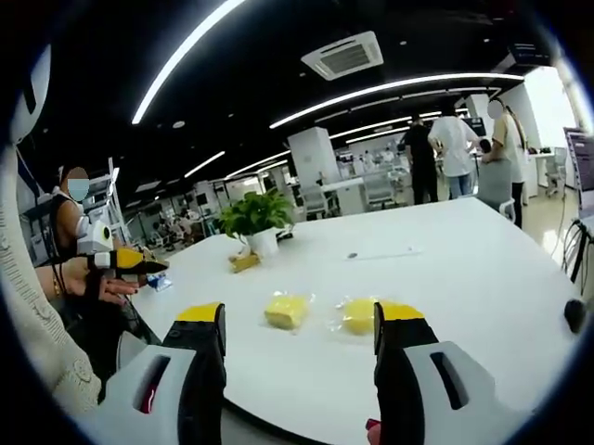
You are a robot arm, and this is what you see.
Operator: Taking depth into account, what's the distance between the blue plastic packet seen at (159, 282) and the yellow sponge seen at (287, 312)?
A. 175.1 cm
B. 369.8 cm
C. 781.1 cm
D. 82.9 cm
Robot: D
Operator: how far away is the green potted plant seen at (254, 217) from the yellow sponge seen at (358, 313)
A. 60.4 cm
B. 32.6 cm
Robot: A
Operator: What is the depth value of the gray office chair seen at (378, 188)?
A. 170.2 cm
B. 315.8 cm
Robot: B
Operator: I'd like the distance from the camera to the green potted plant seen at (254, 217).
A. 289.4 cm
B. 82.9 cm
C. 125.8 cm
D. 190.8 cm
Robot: B
